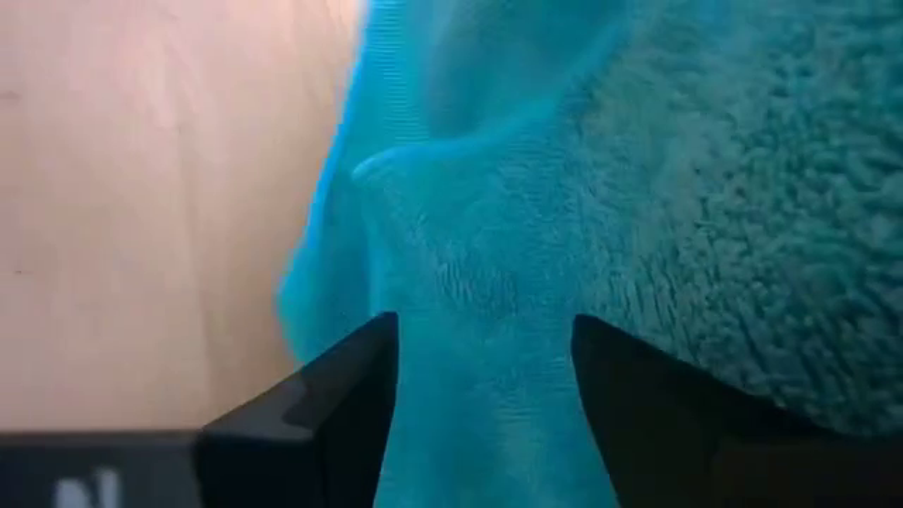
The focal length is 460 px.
Input: Say how the jaws should travel, in their own frame, to arrive at the cloth at <615, 160>. Report lengths in millimetres.
Output: You'd move 28 mm to the right, 39 mm up and 13 mm forward.
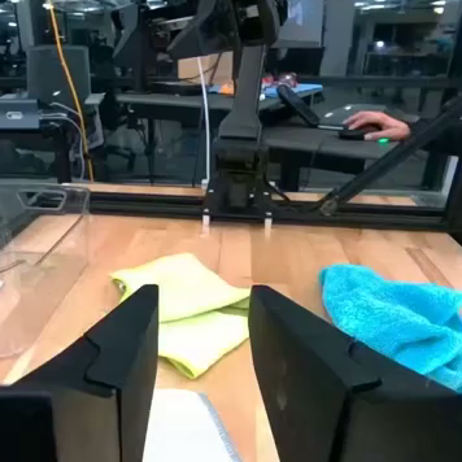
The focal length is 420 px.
Input: Say how the jaws should travel, in their own frame, to arrive at the soft teal microfiber towel at <397, 317>. Report lengths in millimetres.
Output: You'd move 211 mm to the right, 161 mm down and 259 mm forward.
